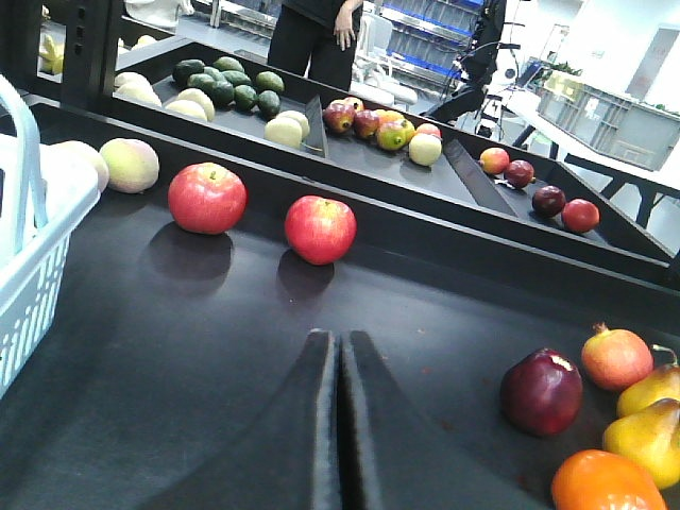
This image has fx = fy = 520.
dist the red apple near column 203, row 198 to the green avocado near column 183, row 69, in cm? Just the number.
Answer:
73.3
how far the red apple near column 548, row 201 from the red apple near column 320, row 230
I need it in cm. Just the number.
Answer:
77.5
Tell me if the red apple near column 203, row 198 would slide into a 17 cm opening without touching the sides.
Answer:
yes
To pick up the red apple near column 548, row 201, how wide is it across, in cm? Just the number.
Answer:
7.2
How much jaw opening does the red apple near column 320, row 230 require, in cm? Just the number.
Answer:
9.5
